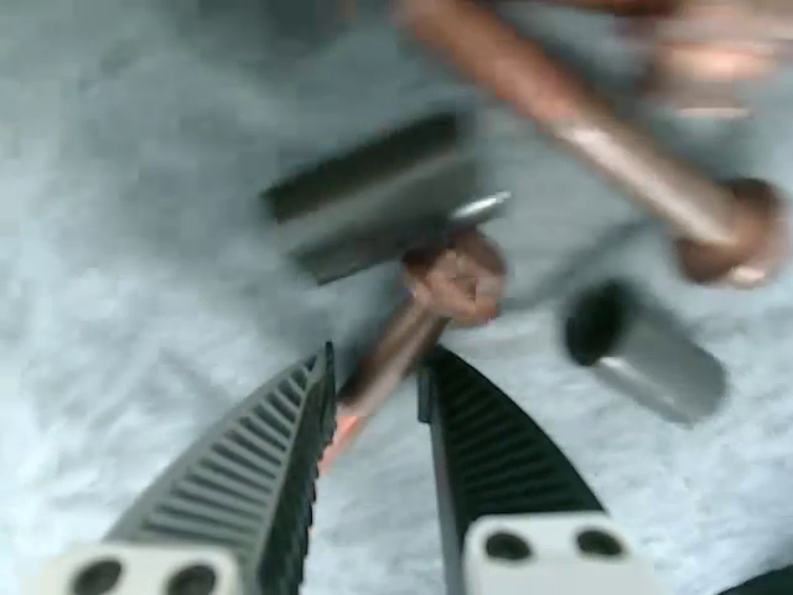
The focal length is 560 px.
- How far off is the copper bolt from whoever took this picture (cm)? Answer in JSON.
- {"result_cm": 11.3}
- Determine the physical width of the grey-black sleeve at pixel column 637, row 352. In cm, please. Answer in JSON.
- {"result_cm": 2.0}
- How long is the grey-black sleeve at pixel column 637, row 352, as best you can tell (cm)? Answer in JSON.
- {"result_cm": 4.3}
- The grey-black sleeve at pixel column 637, row 352 is how far from the camera (cm)? Answer in JSON.
- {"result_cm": 12.1}
- How far from the camera would you say the dark sleeve at pixel column 371, row 205 is (cm)? Answer in JSON.
- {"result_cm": 10.0}
